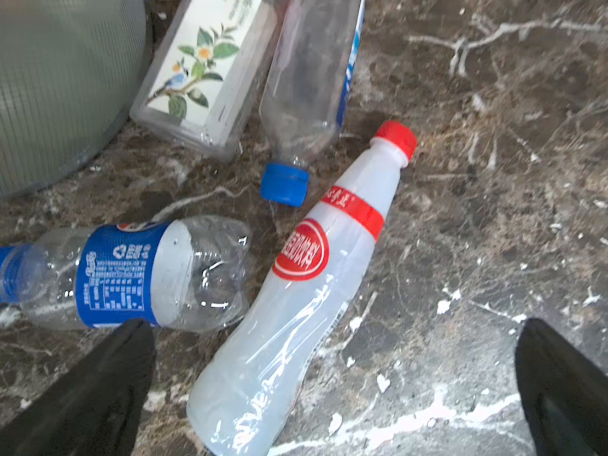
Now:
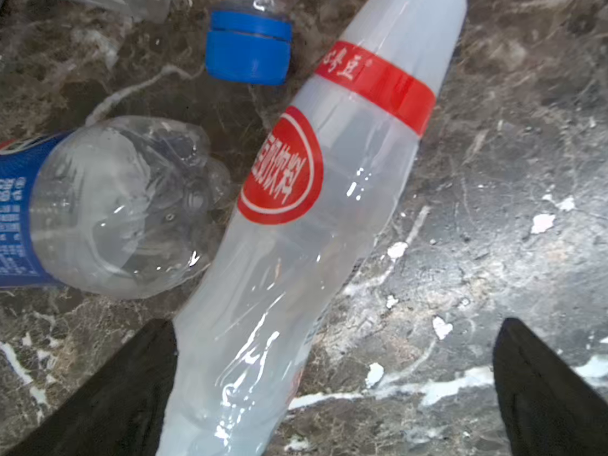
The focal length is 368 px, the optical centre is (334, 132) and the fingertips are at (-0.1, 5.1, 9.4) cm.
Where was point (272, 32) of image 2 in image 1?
[300, 177]
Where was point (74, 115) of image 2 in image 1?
[144, 213]
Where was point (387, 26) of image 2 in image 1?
[361, 181]
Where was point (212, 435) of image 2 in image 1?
[253, 411]
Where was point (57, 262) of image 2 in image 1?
[161, 300]
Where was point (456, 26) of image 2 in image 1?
[395, 184]
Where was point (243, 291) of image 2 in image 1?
[278, 319]
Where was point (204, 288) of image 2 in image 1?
[248, 323]
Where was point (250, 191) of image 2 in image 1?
[283, 263]
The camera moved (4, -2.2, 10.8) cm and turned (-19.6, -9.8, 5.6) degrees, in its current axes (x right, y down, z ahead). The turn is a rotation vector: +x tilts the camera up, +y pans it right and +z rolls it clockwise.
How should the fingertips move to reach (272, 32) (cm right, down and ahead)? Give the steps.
Same point in image 1: (300, 177)
Lens distortion: small
With the camera's turn undone = (300, 177) rotated by (19.6, 9.8, -5.6) degrees = (362, 49)
Parallax in x = 362 - 272 = 90 px
Pixels from centre = 362 - 334 = 28 px
Depth = (focal length × move right - pixels from centre × move ahead) / parallax = (368 × 4 - 28 × 10.8) / 90 = (1472 - 302.4) / 90 = 1169.6 / 90 = 13.0 cm
Right of the camera ≈ -2.2 cm
Down from the camera ≈ -3.3 cm
From the fingertips = (right, down, depth) - fingertips = (-2.2, -3.3, 13.0) - (-0.1, 5.1, 9.4) = (-2.1, -8.4, 3.6) cm
If I closed now, would that point be between the fingertips? no
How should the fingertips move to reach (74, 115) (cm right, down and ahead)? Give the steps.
Same point in image 1: (144, 213)
Lens distortion: small
With the camera's turn undone = (144, 213) rotated by (19.6, 9.8, -5.6) degrees = (223, 98)
Parallax in x = 223 - 74 = 149 px
Pixels from centre = 223 - 334 = -111 px
Depth = (focal length × move right - pixels from centre × move ahead) / parallax = (368 × 4 - (-111) × 10.8) / 149 = (1472 - (-1198.8)) / 149 = 2670.8 / 149 = 17.9 cm
Right of the camera = (x - centre x) × depth / focal length = (74 - 334) × 17.9 / 368 = -12.6 cm
Down from the camera = (y - centre y) × depth / focal length = (115 - 132) × 17.9 / 368 = -0.8 cm
From the fingertips = (right, down, depth) - fingertips = (-12.6, -0.8, 17.9) - (-0.1, 5.1, 9.4) = (-12.5, -5.9, 8.5) cm
If I closed now, would that point be between the fingertips? no
